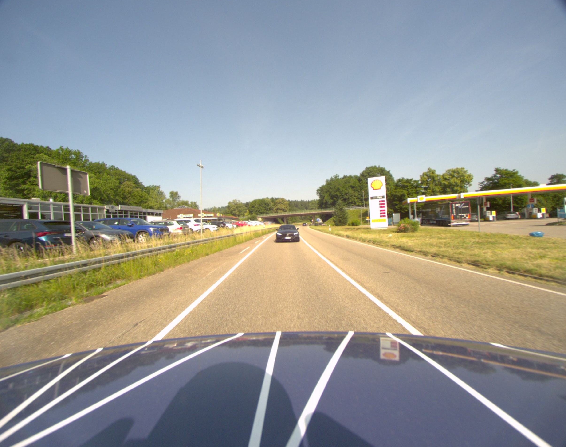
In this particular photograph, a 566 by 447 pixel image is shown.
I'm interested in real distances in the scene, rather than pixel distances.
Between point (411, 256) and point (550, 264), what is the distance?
370cm

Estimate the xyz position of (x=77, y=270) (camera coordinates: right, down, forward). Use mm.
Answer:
(-5322, 1227, 5429)

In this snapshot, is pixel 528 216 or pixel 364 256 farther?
pixel 528 216

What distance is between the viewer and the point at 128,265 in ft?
23.7

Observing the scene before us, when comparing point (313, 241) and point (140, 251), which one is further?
point (313, 241)

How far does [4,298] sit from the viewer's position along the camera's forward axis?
165 inches

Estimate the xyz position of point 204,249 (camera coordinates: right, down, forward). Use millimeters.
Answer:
(-4672, 1538, 12615)

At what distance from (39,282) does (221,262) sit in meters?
5.77

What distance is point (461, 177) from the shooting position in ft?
200

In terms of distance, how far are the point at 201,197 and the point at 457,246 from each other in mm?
16233

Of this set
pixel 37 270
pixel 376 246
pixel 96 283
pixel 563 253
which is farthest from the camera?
pixel 376 246

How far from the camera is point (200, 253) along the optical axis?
37.4 ft

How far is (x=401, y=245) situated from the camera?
11256mm

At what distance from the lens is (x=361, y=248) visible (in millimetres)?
11896

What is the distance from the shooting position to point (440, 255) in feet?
27.8

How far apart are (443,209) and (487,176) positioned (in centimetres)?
4279

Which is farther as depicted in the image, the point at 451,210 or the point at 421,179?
the point at 421,179

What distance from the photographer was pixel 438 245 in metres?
10.4

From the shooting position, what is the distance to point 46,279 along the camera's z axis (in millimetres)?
4840

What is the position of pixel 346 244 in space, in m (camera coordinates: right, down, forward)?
(4.07, 1.39, 13.83)

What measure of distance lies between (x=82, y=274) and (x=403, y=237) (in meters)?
16.4

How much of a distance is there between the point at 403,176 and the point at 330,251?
68.9 metres

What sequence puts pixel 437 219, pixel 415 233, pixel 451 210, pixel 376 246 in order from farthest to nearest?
pixel 437 219, pixel 451 210, pixel 415 233, pixel 376 246
